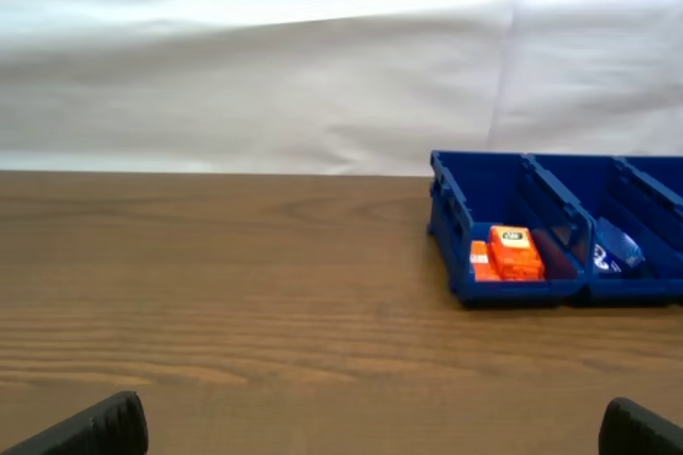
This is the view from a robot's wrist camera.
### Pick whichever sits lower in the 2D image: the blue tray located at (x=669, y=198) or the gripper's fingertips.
the gripper's fingertips

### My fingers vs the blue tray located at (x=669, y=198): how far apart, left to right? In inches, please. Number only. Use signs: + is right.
9.6

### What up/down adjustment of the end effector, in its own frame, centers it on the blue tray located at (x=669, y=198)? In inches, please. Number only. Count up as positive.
-2.6

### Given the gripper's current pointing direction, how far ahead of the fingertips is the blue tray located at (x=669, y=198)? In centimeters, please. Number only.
32.8

